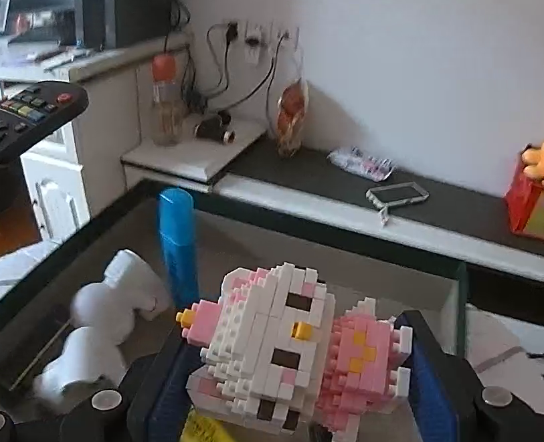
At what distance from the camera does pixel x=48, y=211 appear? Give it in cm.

113.9 cm

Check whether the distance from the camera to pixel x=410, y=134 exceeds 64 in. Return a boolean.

False

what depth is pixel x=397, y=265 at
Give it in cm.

30.1 cm

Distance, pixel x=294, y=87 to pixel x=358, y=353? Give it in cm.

114.9 cm

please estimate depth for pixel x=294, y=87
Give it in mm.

1160 mm

